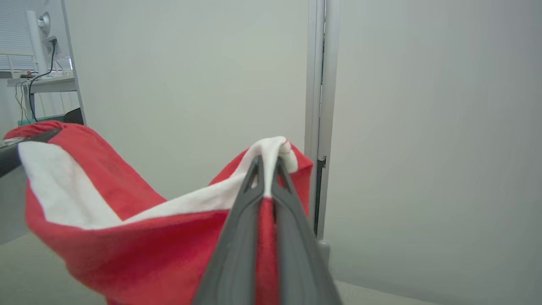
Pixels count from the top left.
Prompt: How far is it from the surface at 381,211 over to the surface at 384,114?
1) 12.0cm 2) 25.2cm
Response: 2) 25.2cm

Prompt: How much more remote from the camera is the surface at 200,135 than the surface at 488,102?
1) 14.3cm 2) 28.8cm
Response: 2) 28.8cm

Prompt: how far apart the surface at 351,245 and the surface at 42,79
1) 82.7cm 2) 40.4cm 3) 169.6cm 4) 19.7cm
Response: 3) 169.6cm

Prompt: The surface at 42,79: how much farther than the surface at 384,114?
1) 13.5cm 2) 6.4cm 3) 60.0cm 4) 28.5cm
Response: 3) 60.0cm

Prompt: Could you figure out which of the surface at 381,211 and the surface at 451,92 is farther away?
1) the surface at 451,92 2) the surface at 381,211
Response: 2) the surface at 381,211

Prompt: Looking at this photo, what's the depth of the surface at 351,245?
1) 33.5cm 2) 59.1cm
Response: 2) 59.1cm

Prompt: I'd like to know the distance between the surface at 488,102 and the surface at 451,92.
1) 7.0cm 2) 1.5cm 3) 15.2cm 4) 3.2cm
Response: 1) 7.0cm

